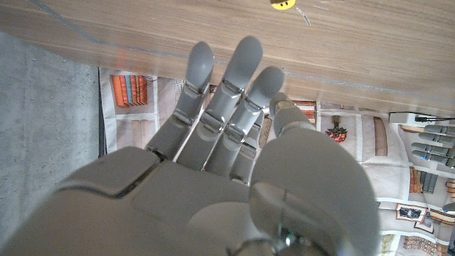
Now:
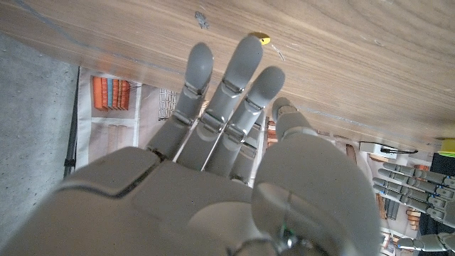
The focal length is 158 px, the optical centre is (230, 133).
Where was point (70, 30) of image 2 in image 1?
[88, 29]
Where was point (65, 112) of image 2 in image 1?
[92, 112]
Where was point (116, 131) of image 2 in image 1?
[139, 126]
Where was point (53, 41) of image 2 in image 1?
[74, 44]
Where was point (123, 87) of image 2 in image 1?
[140, 82]
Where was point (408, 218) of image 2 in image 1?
[448, 191]
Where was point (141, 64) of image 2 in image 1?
[156, 55]
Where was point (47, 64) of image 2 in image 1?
[71, 68]
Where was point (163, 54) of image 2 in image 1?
[177, 40]
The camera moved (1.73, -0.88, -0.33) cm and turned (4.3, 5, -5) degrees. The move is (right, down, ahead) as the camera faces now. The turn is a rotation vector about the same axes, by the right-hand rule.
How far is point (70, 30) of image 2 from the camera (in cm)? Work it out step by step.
Same point in image 1: (88, 29)
Lens distortion: small, but non-square pixels can throw off triangulation
Depth ~ 28.2 cm
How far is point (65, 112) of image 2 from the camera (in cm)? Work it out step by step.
Same point in image 1: (92, 112)
Lens distortion: small
Without the rotation = (92, 112) rotated by (-4.3, -5, 5) degrees = (69, 109)
Shift in x = 69 - 65 = 4 px, too small to triangulate
Depth ~ 59.3 cm
